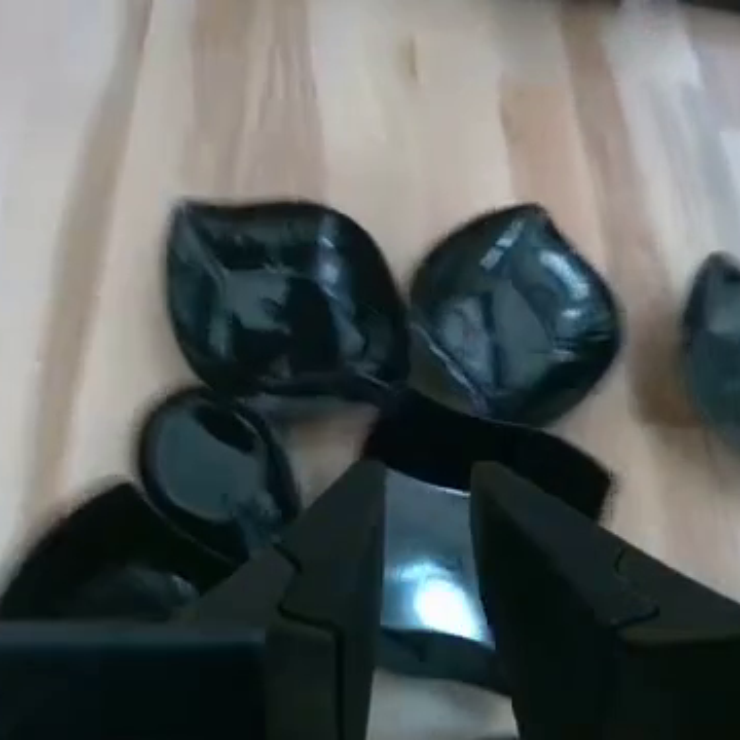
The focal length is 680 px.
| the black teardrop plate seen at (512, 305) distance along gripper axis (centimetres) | 16.5 |
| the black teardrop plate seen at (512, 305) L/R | right |
